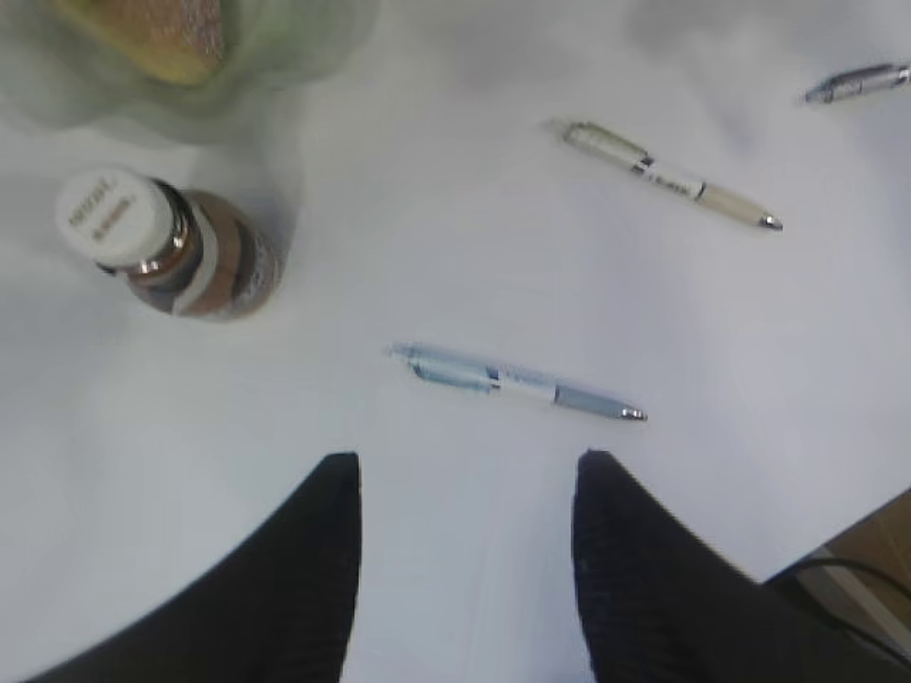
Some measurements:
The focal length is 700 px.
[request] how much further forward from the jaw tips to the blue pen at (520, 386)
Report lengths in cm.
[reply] 24.9cm.
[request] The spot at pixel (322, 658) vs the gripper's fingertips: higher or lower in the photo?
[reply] Lower.
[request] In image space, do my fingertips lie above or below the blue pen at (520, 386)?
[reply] Below.
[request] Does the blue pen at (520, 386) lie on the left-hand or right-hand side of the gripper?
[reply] Right.
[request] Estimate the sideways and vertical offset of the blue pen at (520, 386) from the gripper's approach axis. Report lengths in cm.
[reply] Right 3.2cm, then down 10.2cm.
